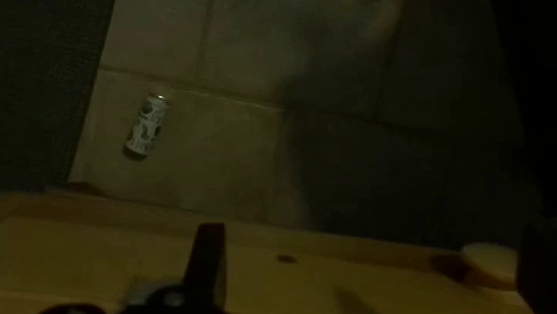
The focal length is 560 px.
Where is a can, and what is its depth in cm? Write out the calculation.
Pixel: (145, 130)
Endpoints: (132, 157), (161, 95)
Span in pixels = sqrt((161 - 132)**2 + (157 - 95)**2) = 68 px
Physical span ~ 11.1 cm
Depth = focal length * physical span / span in pixels = 560 * 11.1 / 68 = 91.4 cm
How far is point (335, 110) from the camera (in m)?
0.920
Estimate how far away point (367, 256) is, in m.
0.302
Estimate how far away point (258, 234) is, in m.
0.304
